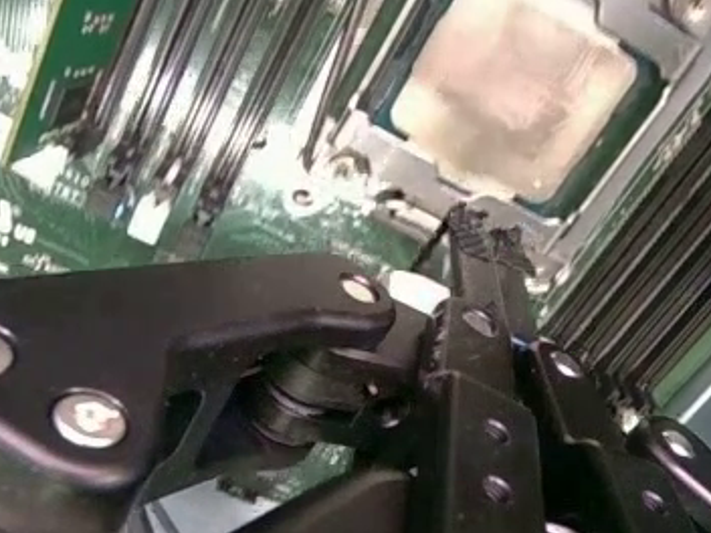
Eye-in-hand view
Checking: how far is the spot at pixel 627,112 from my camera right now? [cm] 17.8
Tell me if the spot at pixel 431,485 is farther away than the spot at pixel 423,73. No
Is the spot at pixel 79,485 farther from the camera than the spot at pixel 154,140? No
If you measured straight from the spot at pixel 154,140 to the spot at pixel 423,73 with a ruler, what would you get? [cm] 6.2
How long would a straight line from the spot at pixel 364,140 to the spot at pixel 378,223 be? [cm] 2.4
